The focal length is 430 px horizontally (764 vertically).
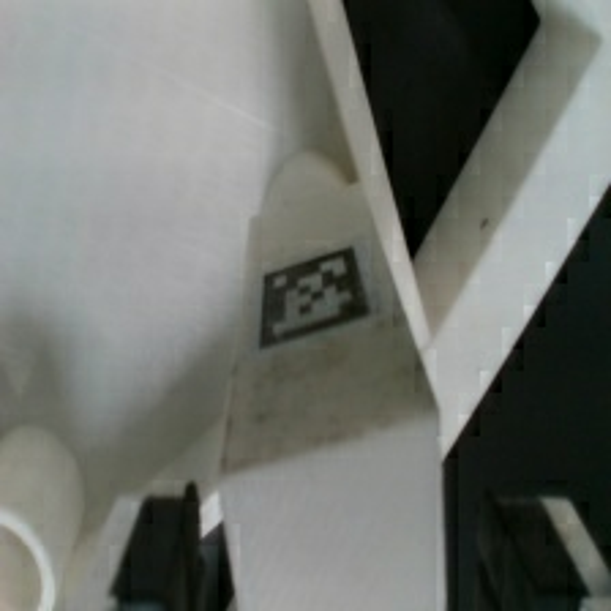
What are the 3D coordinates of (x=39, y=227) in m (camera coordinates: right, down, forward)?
(-0.087, -0.013, 0.139)

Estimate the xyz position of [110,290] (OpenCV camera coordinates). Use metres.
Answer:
(-0.067, -0.002, 0.146)

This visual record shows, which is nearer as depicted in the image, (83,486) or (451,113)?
(451,113)

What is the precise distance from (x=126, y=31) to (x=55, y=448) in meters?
0.088

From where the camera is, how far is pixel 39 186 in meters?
0.136

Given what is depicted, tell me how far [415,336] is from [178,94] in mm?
83

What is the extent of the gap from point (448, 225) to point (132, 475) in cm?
12.5

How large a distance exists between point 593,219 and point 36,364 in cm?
19.7

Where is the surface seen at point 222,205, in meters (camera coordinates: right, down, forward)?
(-0.029, -0.017, 0.141)

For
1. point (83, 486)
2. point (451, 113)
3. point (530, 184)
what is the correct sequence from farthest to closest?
point (83, 486) → point (451, 113) → point (530, 184)

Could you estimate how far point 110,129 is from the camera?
0.134 metres

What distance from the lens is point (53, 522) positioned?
149 millimetres

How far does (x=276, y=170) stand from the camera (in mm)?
140

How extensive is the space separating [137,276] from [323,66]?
0.073 metres

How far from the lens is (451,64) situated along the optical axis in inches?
5.34

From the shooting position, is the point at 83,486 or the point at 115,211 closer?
the point at 115,211

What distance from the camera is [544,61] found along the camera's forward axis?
5.01 inches

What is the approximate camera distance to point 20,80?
0.423 feet

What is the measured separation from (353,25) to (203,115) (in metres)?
0.049

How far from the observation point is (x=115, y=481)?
0.534 feet

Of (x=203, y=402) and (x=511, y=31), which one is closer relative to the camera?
(x=511, y=31)

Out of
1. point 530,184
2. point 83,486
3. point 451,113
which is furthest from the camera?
point 83,486

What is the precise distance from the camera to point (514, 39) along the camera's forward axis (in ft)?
0.443
